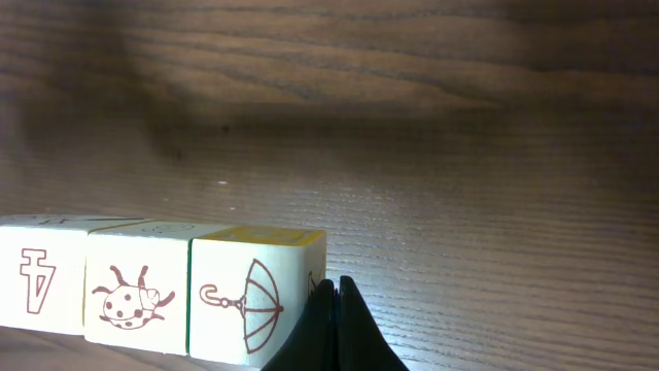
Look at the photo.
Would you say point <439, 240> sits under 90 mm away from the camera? Nope
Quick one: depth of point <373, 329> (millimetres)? 68 mm
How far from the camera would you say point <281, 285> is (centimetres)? 7.9 cm
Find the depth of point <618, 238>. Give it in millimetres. 162 mm
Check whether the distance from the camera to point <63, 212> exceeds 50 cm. Nope
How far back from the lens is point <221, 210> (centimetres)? 21.2 cm
